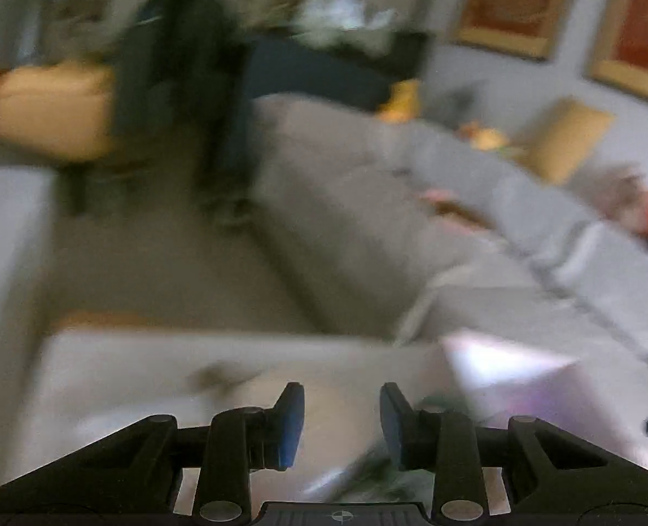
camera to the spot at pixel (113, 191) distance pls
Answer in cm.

Roughly 149.3 cm from the viewpoint.

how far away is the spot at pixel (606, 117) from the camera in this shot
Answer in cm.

Approximately 119.6 cm.

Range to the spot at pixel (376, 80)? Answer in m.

Estimated at 1.956 m.

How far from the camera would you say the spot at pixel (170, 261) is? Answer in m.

Roughly 1.465 m.

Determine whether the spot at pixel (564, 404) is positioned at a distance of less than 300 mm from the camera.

no

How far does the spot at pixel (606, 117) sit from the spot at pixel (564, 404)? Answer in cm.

About 129.9 cm apart.

